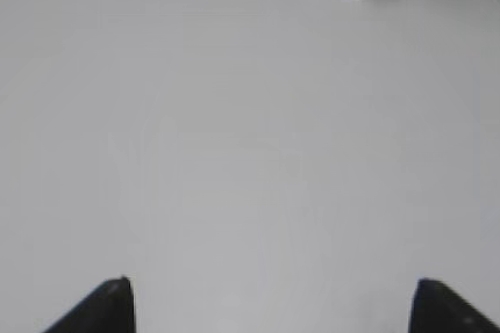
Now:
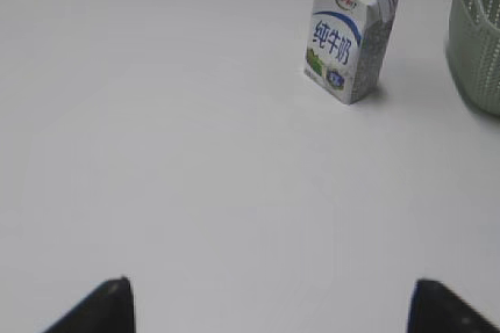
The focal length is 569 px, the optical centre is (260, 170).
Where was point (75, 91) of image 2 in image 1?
[61, 4]
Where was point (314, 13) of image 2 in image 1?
out of view
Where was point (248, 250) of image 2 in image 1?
[261, 174]
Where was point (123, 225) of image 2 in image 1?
[131, 157]
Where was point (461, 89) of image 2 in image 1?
out of view
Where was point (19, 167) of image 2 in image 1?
[15, 100]
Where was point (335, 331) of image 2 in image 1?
[355, 254]
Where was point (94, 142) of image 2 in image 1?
[90, 64]
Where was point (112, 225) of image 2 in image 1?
[119, 157]
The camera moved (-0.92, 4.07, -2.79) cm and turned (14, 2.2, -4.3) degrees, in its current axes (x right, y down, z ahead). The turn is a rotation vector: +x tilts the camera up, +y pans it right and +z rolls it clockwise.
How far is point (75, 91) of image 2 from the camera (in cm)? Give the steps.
Match in image 1: (61, 4)
Lens distortion: small
Without the rotation = (61, 4) rotated by (-14, -2.2, 4.3) degrees = (53, 132)
Shift in y = 132 − 91 = 41 px
Pixels from centre = 132 − 170 = -38 px
Depth = (focal length × move down − pixels from centre × move ahead) / shift = (569 × 4.07 − (-38) × (-2.79)) / 41 = (2315.83 − 106.02) / 41 = 2209.81 / 41 = 53.9 cm
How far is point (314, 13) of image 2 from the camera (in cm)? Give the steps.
Match in image 1: out of view, so can't triangulate
Estimated depth ≈ 51.5 cm
